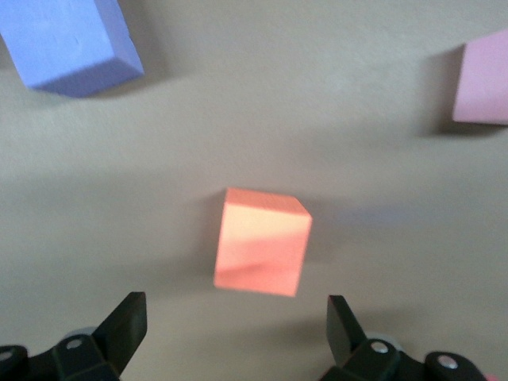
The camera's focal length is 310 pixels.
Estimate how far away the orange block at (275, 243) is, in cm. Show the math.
True span ≈ 6.0 cm
Edge pixels: (219, 236), (306, 248)
Apparent span = √((306 - 219)² + (248 - 236)²) = 88 px
Distance from the camera = focal length · true span / apparent span = 310 · 6.0 / 88 = 21.1 cm
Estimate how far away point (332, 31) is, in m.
0.240
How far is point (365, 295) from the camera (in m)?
0.292
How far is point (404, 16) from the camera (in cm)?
24.1
